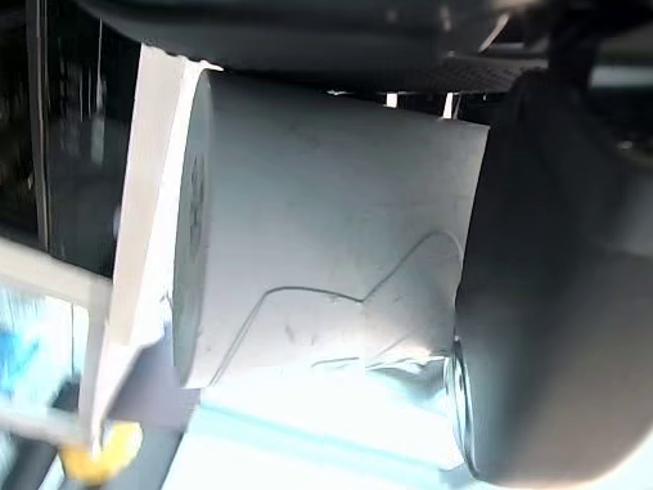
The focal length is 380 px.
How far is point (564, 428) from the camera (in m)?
0.060
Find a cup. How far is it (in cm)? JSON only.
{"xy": [327, 241], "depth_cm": 7.1}
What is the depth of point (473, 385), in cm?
6.8
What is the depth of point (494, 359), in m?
0.062
